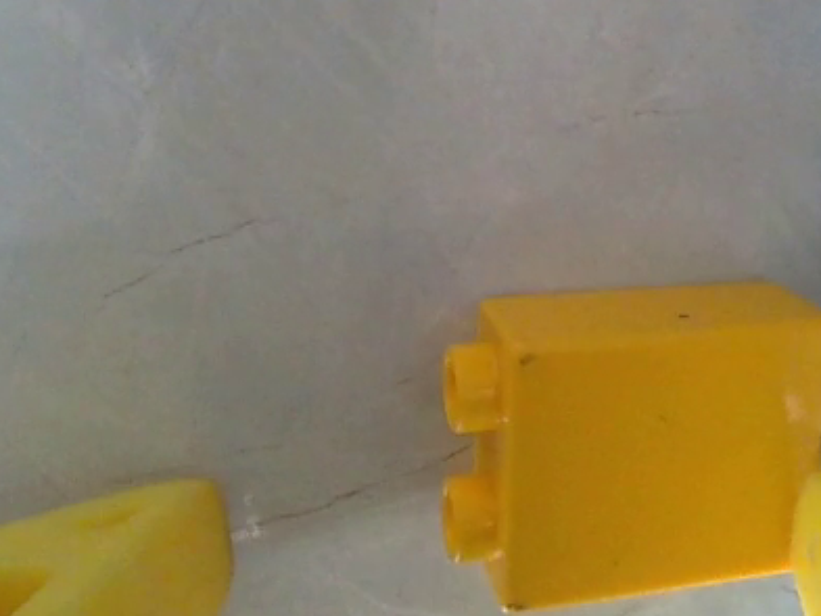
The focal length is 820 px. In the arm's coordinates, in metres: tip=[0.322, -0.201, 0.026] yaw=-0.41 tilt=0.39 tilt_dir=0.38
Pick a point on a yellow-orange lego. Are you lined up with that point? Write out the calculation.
Yellow-orange lego: pixel (650, 422)
Where the gripper would land: (508, 515)
Offset right in the image ~ 0.014 m
Offset up in the image ~ 0.013 m
Image right, in the arm's axes = (cos(yaw), sin(yaw)) = (cos(-0.41), sin(-0.41)) = (0.917, -0.399)
Image up, in the arm's axes = (-sin(yaw), cos(yaw)) = (0.399, 0.917)
Move = offset right * image right + offset up * image up = 0.014 * (0.917, -0.399) + 0.013 * (0.399, 0.917) = (0.018, 0.006) m
Target = tip + move = (0.322, -0.201) + (0.018, 0.006) = (0.340, -0.195) m
Length of the move = sqrt(0.018**2 + 0.006**2) = 0.019 m
Lined up (within 0.02 m)? 0.019 < 0.02, so yes
